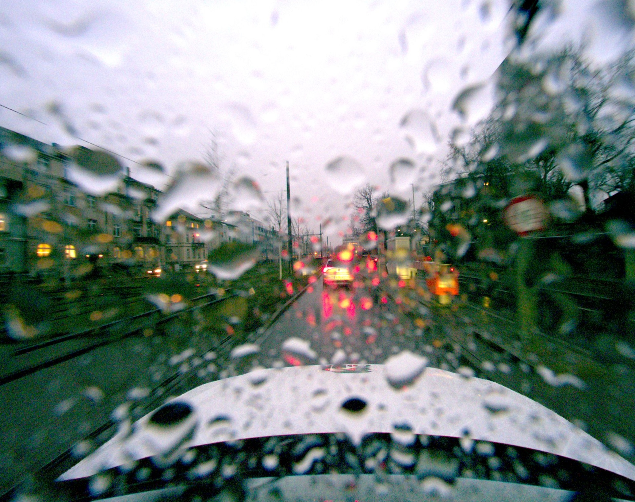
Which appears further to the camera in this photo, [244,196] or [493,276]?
[244,196]

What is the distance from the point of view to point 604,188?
50431 mm

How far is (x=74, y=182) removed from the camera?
4519cm

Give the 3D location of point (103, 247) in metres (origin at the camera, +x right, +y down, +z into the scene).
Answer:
(-33.57, -0.54, 50.45)

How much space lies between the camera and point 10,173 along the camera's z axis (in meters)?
39.1

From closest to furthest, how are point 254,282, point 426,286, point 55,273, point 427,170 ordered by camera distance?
point 427,170, point 426,286, point 254,282, point 55,273

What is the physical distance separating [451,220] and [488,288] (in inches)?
43.5

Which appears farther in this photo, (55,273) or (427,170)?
(55,273)

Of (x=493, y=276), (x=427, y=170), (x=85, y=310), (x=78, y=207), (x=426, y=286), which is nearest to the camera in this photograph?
(x=493, y=276)

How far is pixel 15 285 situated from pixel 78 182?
1826 cm

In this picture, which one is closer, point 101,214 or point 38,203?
point 38,203

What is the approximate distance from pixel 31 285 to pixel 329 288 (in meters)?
38.3

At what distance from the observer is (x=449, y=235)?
425cm

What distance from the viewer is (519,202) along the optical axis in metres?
3.92

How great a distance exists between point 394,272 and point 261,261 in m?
60.0

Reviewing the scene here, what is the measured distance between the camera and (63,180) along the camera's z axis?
1721 inches

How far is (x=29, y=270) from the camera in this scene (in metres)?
38.9

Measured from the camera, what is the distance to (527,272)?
16.7 m

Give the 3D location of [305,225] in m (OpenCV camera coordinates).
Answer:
(-1.02, -2.51, 29.96)

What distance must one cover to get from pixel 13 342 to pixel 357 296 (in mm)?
11100

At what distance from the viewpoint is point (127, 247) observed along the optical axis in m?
55.0

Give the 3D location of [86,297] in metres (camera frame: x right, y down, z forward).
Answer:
(-11.46, 2.30, 15.98)

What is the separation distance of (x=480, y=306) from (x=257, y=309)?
6009 millimetres
